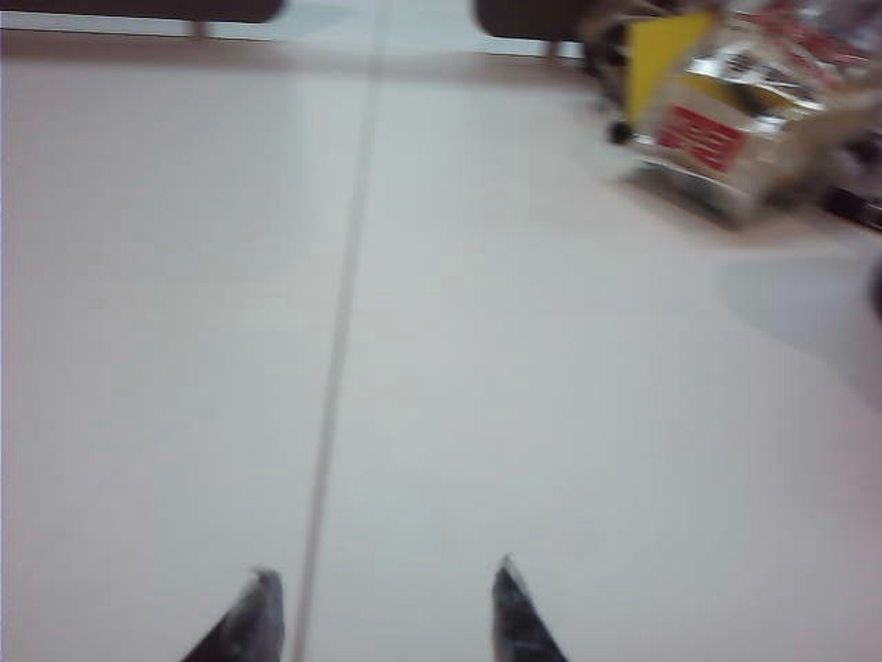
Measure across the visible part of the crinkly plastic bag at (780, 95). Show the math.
True span ~ 12.3 cm
Edge pixels: (708, 37), (840, 144)
Apparent span = sqrt((840 - 708)**2 + (144 - 37)**2) = 170 px
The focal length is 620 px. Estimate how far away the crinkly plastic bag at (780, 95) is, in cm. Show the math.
Depth = focal length * true span / apparent span = 620 * 12.3 / 170 = 44.9 cm
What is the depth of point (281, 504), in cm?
24.0
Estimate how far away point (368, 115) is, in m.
0.57
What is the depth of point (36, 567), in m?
0.21
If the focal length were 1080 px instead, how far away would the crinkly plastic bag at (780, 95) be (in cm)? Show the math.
Depth = focal length * true span / apparent span = 1080 * 12.3 / 170 = 78.1 cm
